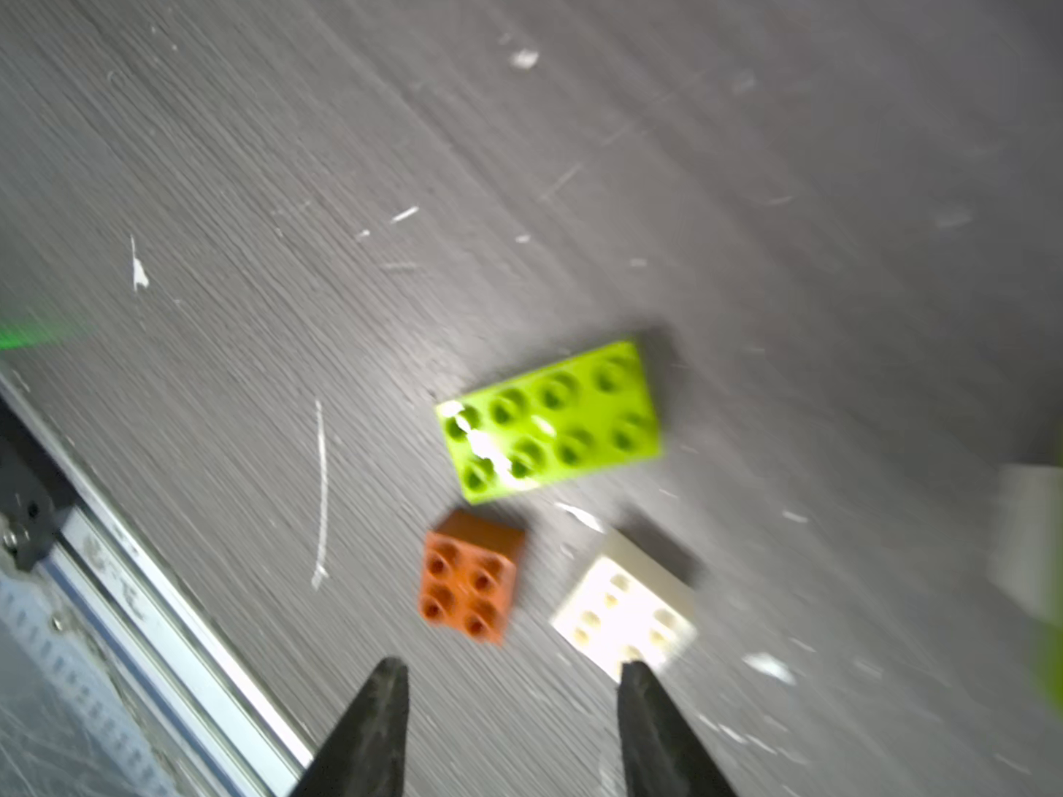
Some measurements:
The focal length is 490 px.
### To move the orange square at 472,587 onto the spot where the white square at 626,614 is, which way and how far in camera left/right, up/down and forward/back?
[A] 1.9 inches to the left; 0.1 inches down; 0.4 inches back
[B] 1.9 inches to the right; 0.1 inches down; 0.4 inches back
B

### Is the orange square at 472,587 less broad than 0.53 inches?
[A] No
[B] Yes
A

